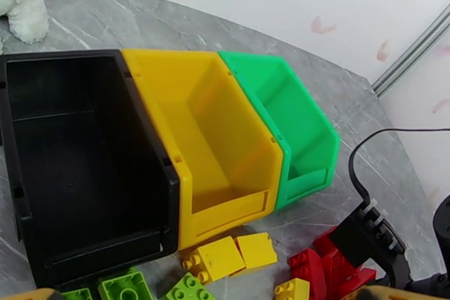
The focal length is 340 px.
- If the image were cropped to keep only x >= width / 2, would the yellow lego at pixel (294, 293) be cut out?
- No
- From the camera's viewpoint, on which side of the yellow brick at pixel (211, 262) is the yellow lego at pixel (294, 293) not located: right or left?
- Left
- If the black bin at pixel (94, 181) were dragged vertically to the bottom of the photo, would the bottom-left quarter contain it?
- Yes
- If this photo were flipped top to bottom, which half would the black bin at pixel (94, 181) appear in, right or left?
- Left
